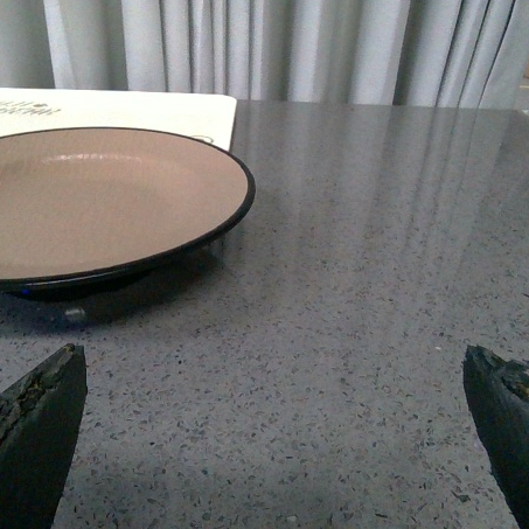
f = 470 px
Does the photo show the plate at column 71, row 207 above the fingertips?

yes

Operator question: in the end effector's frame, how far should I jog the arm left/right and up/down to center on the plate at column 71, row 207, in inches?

left 4 in, down 2 in

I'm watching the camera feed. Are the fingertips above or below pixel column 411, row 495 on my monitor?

above

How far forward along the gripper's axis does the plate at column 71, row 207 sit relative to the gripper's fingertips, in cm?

approximately 21 cm

